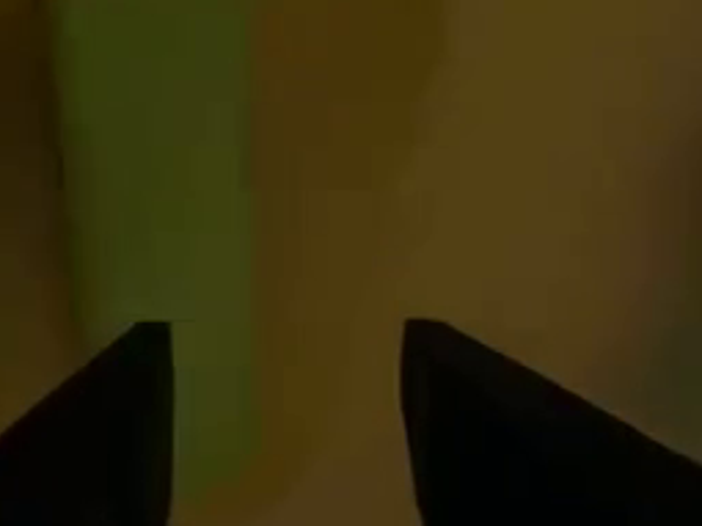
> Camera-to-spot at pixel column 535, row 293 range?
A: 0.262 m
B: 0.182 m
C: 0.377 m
B
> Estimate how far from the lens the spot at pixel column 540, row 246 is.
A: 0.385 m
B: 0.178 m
B
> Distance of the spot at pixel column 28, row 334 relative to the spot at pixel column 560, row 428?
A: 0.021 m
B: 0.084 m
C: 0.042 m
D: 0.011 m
B
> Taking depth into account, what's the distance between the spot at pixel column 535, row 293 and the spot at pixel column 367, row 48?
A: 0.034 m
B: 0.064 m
B
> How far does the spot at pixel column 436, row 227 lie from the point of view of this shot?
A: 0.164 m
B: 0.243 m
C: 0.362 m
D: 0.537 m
A
